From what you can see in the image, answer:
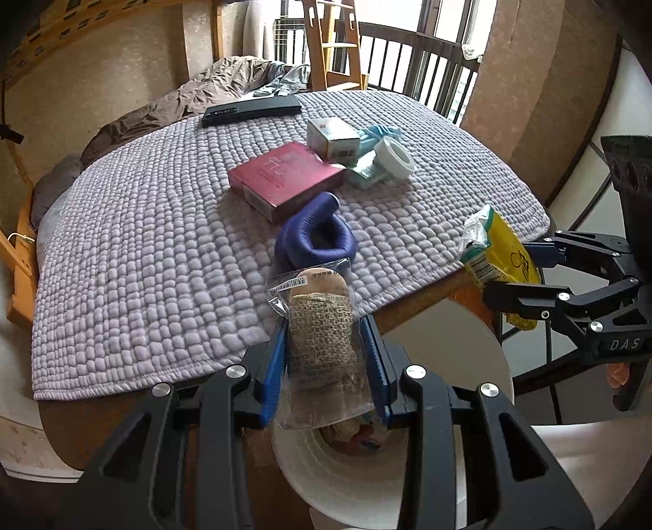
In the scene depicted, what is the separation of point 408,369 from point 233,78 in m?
2.052

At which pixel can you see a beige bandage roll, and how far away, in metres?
(322,338), 0.102 metres

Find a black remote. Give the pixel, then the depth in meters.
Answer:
(253, 110), 0.307 meters

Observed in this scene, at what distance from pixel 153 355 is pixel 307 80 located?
1790 mm

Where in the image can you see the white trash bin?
[351, 481]

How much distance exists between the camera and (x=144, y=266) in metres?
0.167

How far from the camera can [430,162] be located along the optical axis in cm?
27.3

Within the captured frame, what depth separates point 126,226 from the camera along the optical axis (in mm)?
189

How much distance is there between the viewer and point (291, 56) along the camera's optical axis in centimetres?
184.4

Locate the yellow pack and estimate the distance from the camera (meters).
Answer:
(501, 253), 0.118 meters

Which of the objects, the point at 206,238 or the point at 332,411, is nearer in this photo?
the point at 332,411

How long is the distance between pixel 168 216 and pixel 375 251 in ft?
0.612

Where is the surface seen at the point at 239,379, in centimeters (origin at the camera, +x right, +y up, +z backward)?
(-2.7, -3.6, -7.1)

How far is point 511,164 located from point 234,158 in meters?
1.130

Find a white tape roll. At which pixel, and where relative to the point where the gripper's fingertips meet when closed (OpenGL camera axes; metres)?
(395, 157), offset (0.069, 0.137, -0.087)

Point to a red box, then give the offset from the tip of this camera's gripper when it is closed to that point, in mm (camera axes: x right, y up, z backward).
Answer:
[285,179], offset (-31, 106, -70)

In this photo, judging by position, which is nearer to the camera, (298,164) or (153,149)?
(298,164)

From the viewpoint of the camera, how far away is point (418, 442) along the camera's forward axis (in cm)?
4.9

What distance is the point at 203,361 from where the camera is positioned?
5.27 inches

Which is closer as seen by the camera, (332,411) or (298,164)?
(332,411)

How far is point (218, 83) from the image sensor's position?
4.369 ft

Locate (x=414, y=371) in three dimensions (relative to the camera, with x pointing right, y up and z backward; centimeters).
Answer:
(3.1, -3.6, -7.5)

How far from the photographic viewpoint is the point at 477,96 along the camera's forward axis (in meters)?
0.841
